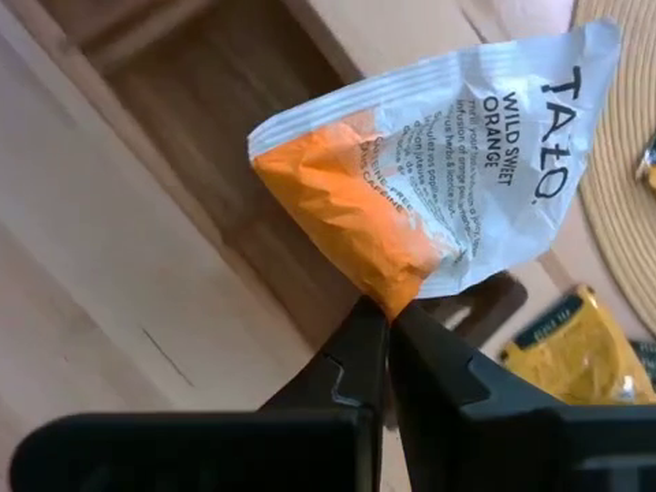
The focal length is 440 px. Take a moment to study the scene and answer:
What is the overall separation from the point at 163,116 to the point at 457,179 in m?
0.137

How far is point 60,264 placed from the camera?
0.600 feet

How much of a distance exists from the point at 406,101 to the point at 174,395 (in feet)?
0.529

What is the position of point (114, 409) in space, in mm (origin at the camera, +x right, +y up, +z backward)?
(-88, -67, -188)

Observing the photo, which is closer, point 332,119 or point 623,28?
point 332,119

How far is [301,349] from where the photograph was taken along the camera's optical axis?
0.202 metres

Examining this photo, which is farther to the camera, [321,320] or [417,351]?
[321,320]

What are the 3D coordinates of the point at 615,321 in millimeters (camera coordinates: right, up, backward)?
(152, -40, -226)

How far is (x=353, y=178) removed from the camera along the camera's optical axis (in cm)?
8.9

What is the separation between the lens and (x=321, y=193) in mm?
87

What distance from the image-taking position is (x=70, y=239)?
0.602 feet

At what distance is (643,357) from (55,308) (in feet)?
0.943

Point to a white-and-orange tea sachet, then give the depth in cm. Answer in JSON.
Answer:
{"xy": [440, 178], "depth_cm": 9.3}

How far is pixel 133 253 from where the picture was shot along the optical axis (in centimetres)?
18.8

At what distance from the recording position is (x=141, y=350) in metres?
0.189

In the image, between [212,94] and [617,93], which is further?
[617,93]

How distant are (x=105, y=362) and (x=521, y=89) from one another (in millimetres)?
182

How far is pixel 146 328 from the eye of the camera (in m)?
0.190
